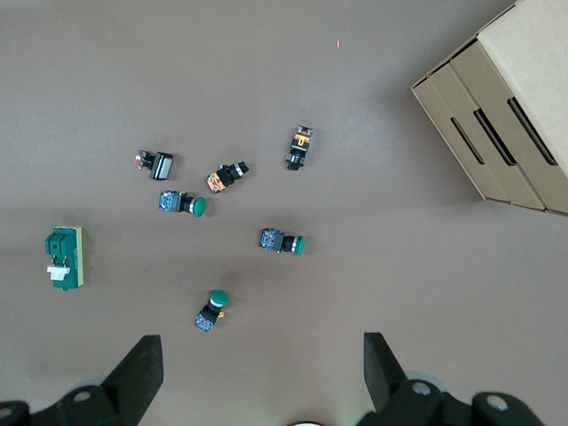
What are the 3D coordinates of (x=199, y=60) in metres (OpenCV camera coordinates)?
(-0.157, -0.277, 0.616)

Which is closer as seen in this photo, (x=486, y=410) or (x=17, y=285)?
(x=486, y=410)

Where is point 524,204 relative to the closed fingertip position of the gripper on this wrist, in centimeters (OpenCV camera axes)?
(35.2, -7.4, 32.2)

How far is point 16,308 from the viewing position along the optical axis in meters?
0.72

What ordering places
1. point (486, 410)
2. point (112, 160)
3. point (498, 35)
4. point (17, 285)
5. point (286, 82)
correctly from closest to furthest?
point (486, 410)
point (498, 35)
point (286, 82)
point (112, 160)
point (17, 285)

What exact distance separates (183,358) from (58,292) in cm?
29.5

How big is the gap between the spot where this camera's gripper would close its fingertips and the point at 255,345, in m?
0.57

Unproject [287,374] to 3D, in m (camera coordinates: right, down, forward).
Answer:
(0.004, 0.324, 0.695)

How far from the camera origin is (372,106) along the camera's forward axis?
1.984 feet

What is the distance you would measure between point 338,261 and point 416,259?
14.5 centimetres

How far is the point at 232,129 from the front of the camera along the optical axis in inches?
24.79

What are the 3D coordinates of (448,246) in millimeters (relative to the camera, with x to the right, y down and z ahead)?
(300, 59, 631)

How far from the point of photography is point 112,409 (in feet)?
0.32

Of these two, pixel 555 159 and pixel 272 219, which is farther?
pixel 272 219

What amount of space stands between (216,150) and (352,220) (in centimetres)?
28.3

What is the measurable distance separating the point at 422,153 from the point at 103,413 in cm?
61.6

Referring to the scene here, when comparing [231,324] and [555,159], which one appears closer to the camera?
[555,159]

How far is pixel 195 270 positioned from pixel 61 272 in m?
0.25

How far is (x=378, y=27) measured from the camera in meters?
0.58

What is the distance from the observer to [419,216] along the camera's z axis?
2.057 feet

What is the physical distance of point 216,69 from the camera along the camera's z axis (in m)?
0.62

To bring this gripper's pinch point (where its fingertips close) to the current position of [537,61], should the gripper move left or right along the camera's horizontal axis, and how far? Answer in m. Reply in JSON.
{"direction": "right", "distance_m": 0.266}

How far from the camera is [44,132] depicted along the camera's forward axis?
25.90 inches

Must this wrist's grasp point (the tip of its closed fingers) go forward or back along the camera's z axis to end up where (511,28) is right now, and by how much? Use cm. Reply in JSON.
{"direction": "forward", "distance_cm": 18.0}

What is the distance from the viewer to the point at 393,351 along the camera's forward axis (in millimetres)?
670

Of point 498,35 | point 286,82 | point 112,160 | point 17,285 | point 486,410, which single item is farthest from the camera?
point 17,285

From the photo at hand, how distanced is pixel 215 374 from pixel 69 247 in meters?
0.38
